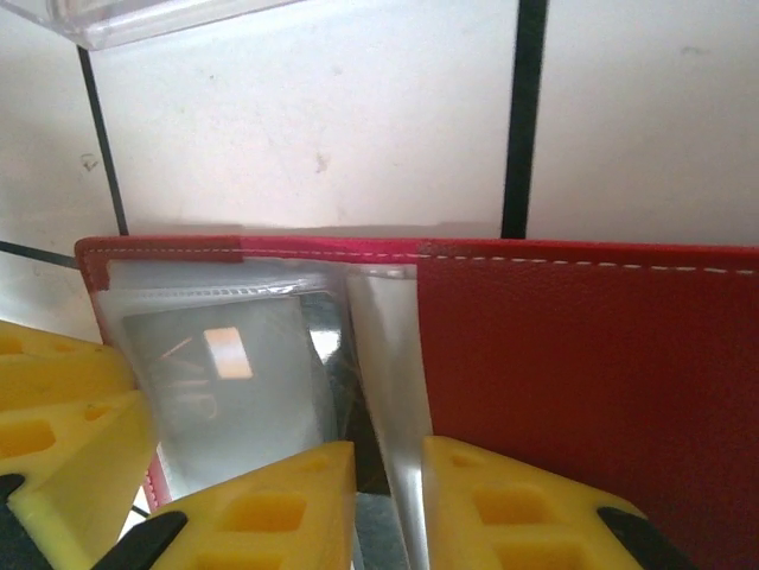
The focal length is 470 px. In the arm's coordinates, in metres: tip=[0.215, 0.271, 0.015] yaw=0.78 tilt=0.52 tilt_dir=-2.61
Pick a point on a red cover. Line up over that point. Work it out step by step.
Red cover: at (597, 362)
Spot straight below the gripper: (394, 456)
Error right in the picture ≈ 0.034 m
Error up in the picture ≈ 0.030 m
Picture right, in the arm's axes = (cos(yaw), sin(yaw)) = (cos(0.78), sin(0.78)) = (0.711, 0.703)
Picture up, in the arm's axes = (-sin(yaw), cos(yaw)) = (-0.703, 0.711)
Move = error right · picture right + error up · picture up = 0.034 · (0.711, 0.703) + 0.030 · (-0.703, 0.711) = (0.003, 0.045) m
Goal = tip + move = (0.215, 0.271) + (0.003, 0.045) = (0.218, 0.316) m
Distance to move = √(0.003² + 0.045²) = 0.045 m
Lined up already (within 0.02 m)? 0.045 ≥ 0.02, so no
